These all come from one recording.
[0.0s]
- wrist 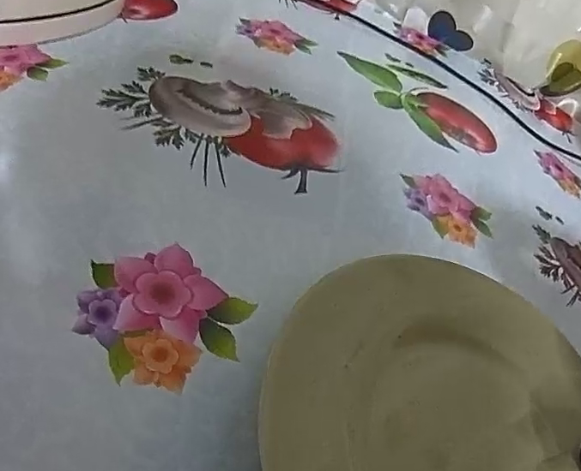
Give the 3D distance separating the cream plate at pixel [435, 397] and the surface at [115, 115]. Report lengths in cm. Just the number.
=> 18
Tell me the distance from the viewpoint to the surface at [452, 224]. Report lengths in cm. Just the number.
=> 27
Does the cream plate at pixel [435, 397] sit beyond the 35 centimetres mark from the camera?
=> No.
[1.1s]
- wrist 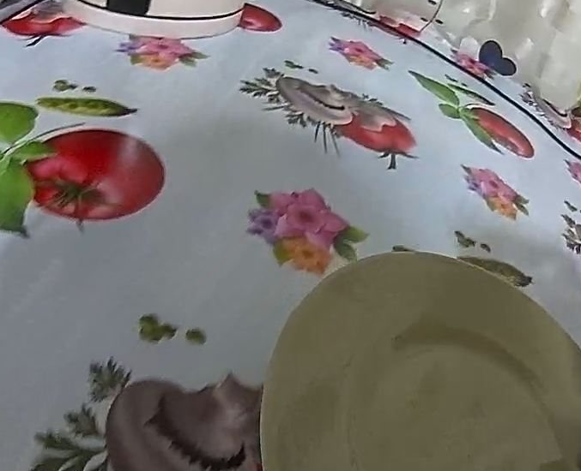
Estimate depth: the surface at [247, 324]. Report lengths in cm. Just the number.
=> 21
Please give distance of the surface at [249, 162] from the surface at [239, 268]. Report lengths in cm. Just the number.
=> 7
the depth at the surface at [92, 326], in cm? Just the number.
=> 18
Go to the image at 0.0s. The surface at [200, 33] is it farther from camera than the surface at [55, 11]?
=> Yes.
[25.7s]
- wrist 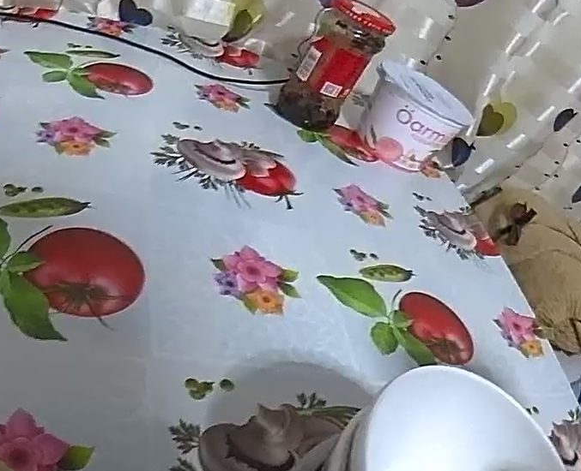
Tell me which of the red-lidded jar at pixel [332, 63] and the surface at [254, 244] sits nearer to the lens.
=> surface at [254, 244]
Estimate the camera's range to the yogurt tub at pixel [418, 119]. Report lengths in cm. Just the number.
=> 52
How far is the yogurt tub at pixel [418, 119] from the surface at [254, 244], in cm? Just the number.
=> 26
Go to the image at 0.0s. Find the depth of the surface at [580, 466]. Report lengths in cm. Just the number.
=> 15
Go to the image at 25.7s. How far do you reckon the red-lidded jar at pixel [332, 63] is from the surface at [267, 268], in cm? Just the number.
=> 24
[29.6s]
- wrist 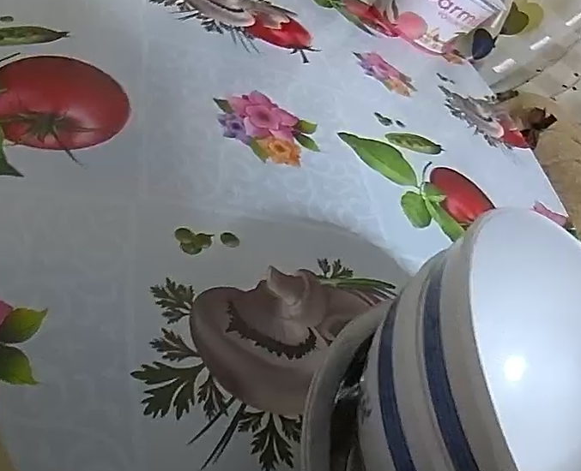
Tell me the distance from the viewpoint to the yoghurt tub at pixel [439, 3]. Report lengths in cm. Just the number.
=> 45
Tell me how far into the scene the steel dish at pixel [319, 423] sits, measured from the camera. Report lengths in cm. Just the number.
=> 13
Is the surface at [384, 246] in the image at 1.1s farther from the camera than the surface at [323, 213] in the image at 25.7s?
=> No.
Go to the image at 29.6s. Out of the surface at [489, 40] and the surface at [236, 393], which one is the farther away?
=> surface at [489, 40]
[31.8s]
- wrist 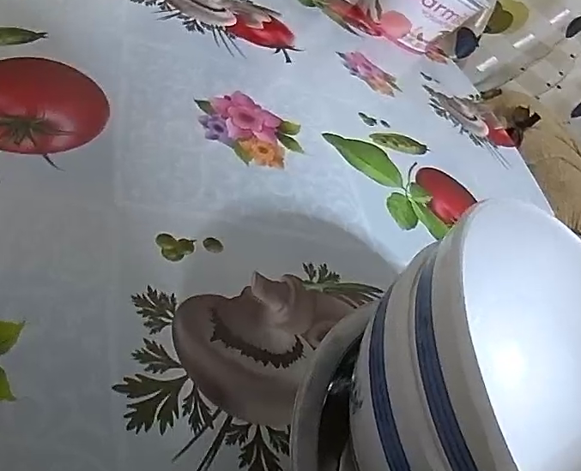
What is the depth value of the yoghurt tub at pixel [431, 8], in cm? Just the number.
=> 45
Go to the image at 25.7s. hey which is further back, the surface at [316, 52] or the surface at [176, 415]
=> surface at [316, 52]
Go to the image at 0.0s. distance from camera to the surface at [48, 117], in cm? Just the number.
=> 22
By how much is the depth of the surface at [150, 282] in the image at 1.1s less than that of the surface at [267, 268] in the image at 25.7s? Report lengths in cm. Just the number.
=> 13
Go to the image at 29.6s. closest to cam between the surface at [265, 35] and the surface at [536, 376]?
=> surface at [536, 376]
